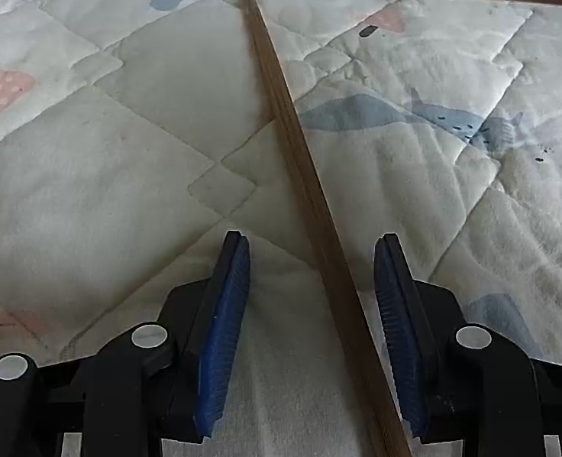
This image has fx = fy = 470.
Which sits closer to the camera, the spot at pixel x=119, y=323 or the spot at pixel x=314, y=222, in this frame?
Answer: The spot at pixel x=119, y=323
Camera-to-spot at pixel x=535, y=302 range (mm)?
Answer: Approx. 131 millimeters
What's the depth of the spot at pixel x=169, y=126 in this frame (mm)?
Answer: Approx. 153 millimeters
